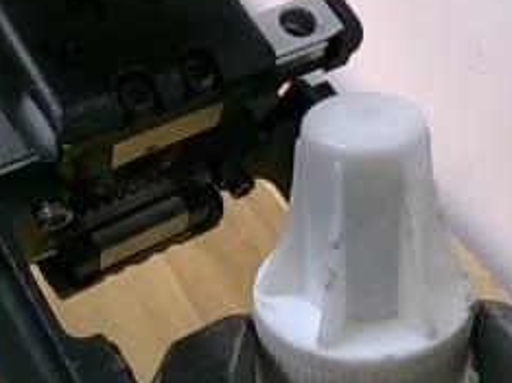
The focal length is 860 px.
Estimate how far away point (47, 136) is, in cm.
12.3
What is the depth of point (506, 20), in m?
0.282
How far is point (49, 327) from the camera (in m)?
0.124
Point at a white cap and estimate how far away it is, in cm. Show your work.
Pixel: (364, 303)
Endpoints: (254, 285), (469, 285)
Span in the image = 469 - 254 = 215 px
Real span ≈ 2.4 cm
Depth = focal length · real span / span in the image = 860 · 2.4 / 215 = 9.6 cm
